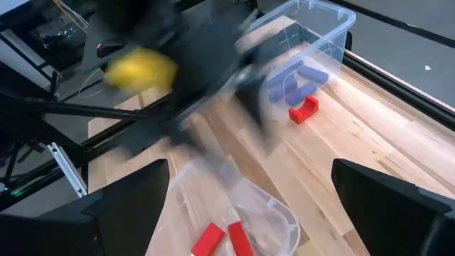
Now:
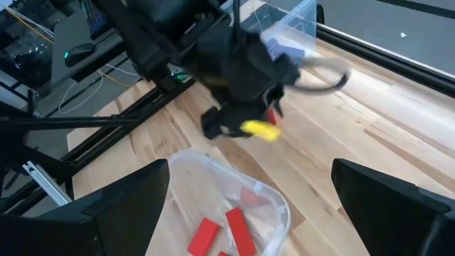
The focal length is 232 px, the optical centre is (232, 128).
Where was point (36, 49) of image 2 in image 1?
[65, 32]
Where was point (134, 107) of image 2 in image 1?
[155, 104]
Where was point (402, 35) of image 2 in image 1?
[427, 68]
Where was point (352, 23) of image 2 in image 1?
[376, 49]
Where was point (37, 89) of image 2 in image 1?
[61, 72]
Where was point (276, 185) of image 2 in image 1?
[285, 201]
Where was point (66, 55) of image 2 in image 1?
[98, 46]
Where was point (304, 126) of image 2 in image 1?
[319, 148]
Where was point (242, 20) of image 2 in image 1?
[269, 36]
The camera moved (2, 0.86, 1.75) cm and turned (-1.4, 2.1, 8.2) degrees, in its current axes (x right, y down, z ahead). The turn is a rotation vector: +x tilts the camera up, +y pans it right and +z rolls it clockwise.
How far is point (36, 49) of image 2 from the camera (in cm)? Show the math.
In image 1: (65, 32)
Lens distortion: small
With the camera's turn undone = (65, 32) rotated by (1.4, -2.1, -8.2) degrees = (37, 49)
Shift in x = 37 − 36 = 1 px, too small to triangulate
Estimated depth ≈ 269.6 cm
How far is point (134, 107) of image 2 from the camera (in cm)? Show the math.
In image 1: (155, 104)
Lens distortion: small
With the camera's turn undone = (155, 104) rotated by (1.4, -2.1, -8.2) degrees = (142, 110)
Shift in x = 142 − 134 = 8 px, too small to triangulate
Estimated depth ≈ 65.5 cm
